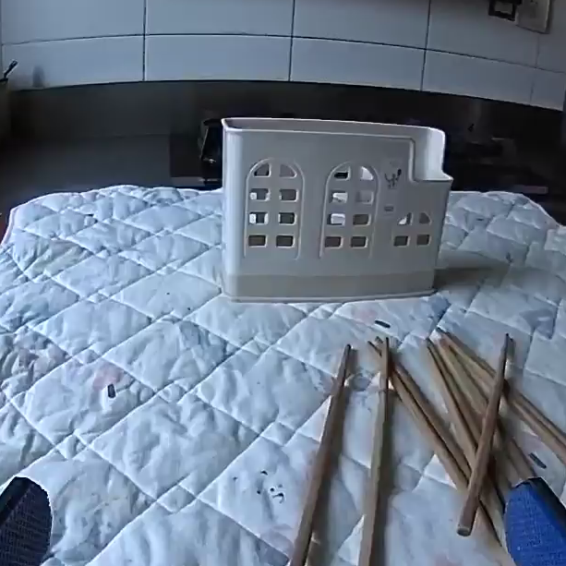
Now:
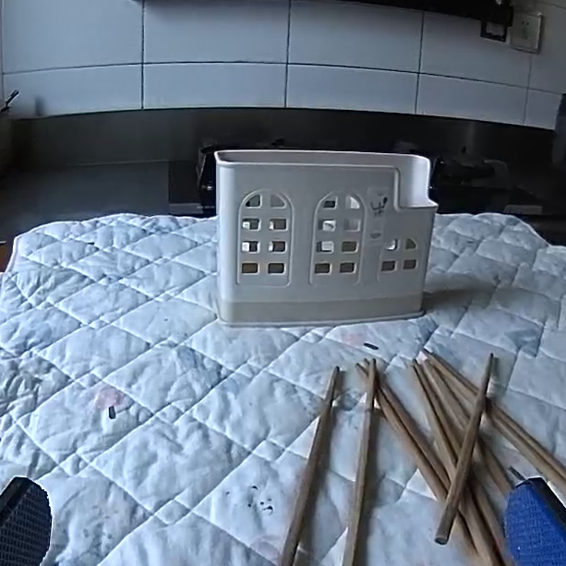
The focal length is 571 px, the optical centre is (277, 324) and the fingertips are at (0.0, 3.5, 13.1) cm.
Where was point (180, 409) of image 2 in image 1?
[183, 388]
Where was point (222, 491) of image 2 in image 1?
[230, 477]
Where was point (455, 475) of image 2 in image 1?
[476, 461]
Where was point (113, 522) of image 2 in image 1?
[112, 509]
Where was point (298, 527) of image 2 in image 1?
[312, 516]
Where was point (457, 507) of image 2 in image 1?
[479, 496]
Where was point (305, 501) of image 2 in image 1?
[318, 488]
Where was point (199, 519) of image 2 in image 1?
[206, 507]
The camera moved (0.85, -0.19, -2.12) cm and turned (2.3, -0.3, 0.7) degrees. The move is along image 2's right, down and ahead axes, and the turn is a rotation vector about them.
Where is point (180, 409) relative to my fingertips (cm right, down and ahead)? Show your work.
Same point in image 1: (183, 388)
Lens distortion: small
Corrected for the turn = (183, 388) rotated by (-2.3, 0.3, -0.7) degrees = (187, 412)
Disparity in x = 187 - 180 = 7 px, too small to triangulate
Depth ≈ 38.8 cm
Right of the camera ≈ -6.7 cm
Down from the camera ≈ 5.9 cm
From the fingertips = (right, down, depth) - fingertips = (-6.7, 5.9, 38.8) - (0.0, 3.5, 13.1) = (-6.7, 2.4, 25.7) cm
Between the fingers? no
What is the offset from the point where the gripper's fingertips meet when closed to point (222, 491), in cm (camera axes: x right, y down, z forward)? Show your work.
Same point in image 1: (230, 477)
Lens distortion: small
Corrected for the turn = (230, 477) rotated by (-2.3, 0.3, -0.7) degrees = (235, 502)
Disparity in x = 235 - 222 = 13 px
Pixels from centre = 235 - 277 = -42 px
Depth = (focal length · move right - pixels from centre · move ahead) / disparity = (571 · 0.85 - (-42) · (-2.12)) / 13 = (485.35 - 89.04) / 13 = 396.31 / 13 = 30.5 cm
Right of the camera ≈ -3.0 cm
Down from the camera ≈ 9.3 cm
From the fingertips = (right, down, depth) - fingertips = (-3.0, 9.3, 30.5) - (0.0, 3.5, 13.1) = (-3.0, 5.8, 17.4) cm
Between the fingers? no
